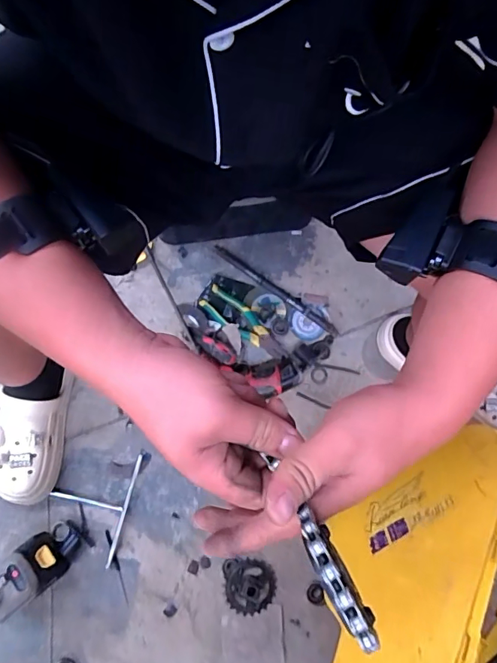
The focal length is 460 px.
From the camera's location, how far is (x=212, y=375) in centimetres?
27.3

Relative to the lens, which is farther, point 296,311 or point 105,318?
point 296,311

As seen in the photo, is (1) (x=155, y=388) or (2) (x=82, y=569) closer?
(1) (x=155, y=388)

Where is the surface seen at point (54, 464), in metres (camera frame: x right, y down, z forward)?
(-0.343, 0.235, 0.810)

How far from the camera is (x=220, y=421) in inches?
10.24

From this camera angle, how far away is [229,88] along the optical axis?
311mm

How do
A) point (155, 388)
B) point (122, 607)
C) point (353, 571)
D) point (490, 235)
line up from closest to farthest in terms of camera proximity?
1. point (155, 388)
2. point (490, 235)
3. point (353, 571)
4. point (122, 607)

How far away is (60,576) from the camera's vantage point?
2.516 feet

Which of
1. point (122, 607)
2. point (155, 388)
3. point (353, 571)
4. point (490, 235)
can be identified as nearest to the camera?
point (155, 388)

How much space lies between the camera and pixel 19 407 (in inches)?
30.54

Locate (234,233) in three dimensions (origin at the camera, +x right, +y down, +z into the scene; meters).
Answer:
(-0.029, -0.202, 0.938)

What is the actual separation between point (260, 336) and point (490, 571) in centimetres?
50.1

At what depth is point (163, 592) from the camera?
79.0 centimetres

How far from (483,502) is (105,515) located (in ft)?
1.983

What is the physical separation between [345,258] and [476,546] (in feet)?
1.866

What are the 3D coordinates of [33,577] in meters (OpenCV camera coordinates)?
(-0.328, 0.374, 0.701)

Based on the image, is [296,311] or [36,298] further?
[296,311]

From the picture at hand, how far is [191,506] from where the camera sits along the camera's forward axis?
828mm

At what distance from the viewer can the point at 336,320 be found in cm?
91.5

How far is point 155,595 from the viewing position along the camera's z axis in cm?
79.0

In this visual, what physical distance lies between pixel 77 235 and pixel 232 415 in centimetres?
16.9

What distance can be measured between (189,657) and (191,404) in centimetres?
71.2

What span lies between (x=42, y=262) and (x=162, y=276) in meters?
0.637
